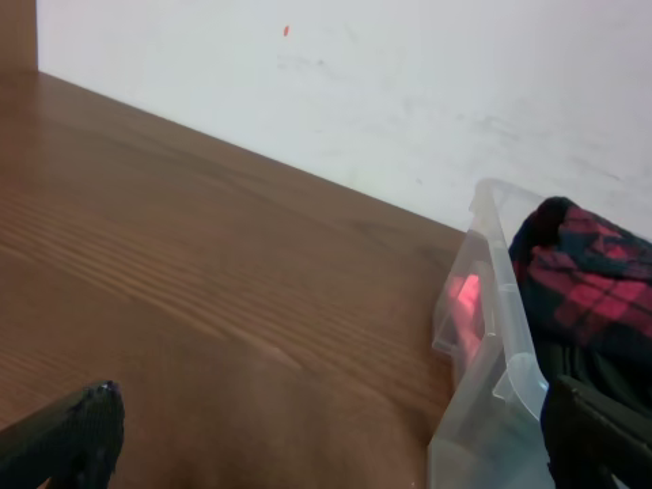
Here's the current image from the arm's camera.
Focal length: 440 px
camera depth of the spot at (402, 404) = 33.3 cm
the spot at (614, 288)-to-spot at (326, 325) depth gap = 12.0 cm
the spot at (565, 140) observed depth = 55.3 cm
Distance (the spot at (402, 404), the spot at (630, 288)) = 17.1 cm
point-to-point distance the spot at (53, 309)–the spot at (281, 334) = 16.6 cm
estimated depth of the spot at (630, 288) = 25.8 cm
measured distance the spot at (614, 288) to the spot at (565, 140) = 35.6 cm
